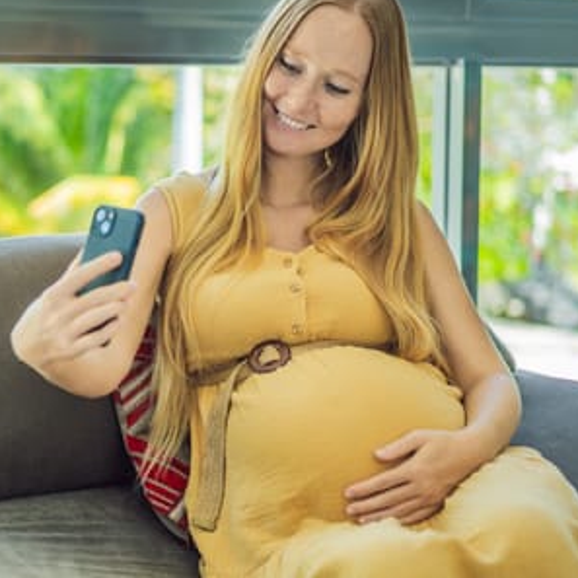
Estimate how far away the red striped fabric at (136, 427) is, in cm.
202.9
